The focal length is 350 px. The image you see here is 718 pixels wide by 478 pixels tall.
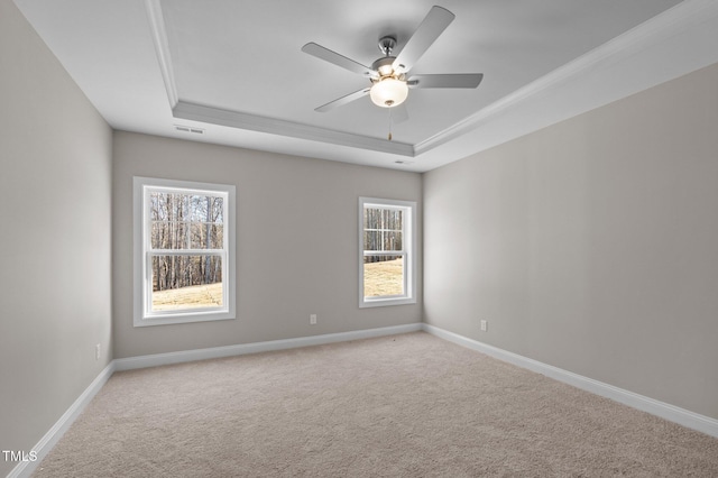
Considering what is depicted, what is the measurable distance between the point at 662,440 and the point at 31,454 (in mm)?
3837

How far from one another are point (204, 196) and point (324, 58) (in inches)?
104

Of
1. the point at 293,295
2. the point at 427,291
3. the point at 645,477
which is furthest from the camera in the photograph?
the point at 427,291

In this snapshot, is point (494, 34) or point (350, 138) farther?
point (350, 138)

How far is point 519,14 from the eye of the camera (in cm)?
206

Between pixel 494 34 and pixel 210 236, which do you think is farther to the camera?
pixel 210 236

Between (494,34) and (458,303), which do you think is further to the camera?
(458,303)

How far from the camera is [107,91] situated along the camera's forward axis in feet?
9.14

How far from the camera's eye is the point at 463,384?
325 cm

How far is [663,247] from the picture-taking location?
2.63 m

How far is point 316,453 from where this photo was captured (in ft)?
7.02

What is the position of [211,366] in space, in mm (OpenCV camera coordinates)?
(-1571, 1356, 3719)

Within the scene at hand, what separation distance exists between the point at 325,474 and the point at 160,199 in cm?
333

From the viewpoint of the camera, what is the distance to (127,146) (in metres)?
3.65

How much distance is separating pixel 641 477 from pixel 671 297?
1.33 m

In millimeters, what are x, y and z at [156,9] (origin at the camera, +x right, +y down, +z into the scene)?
(-1169, -1325, 2016)

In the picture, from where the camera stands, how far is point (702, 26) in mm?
1998

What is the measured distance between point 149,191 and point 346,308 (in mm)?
2753

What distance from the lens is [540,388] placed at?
315cm

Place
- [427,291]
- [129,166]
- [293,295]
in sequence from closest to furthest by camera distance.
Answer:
[129,166]
[293,295]
[427,291]

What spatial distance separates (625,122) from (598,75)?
609mm

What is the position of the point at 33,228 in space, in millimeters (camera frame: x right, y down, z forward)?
(-1883, -62, 2018)

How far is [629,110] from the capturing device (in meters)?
2.85
